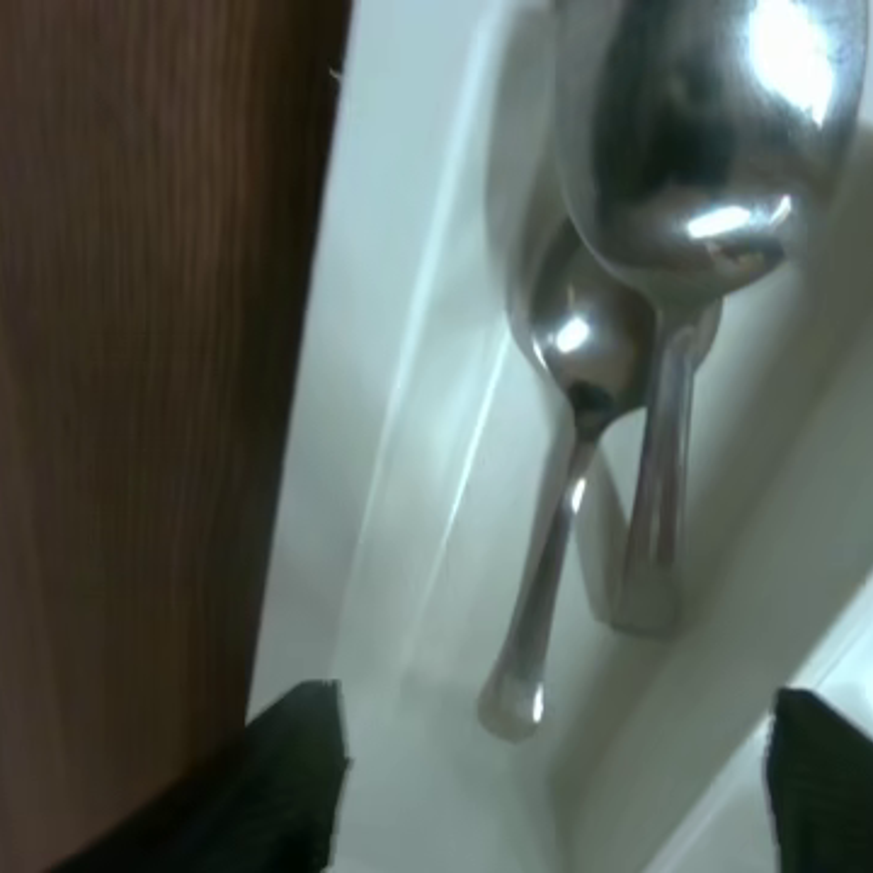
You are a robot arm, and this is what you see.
depth of the spoon at [590, 316]
1: 12 centimeters
2: 9 centimeters
3: 17 centimeters
4: 6 centimeters

3

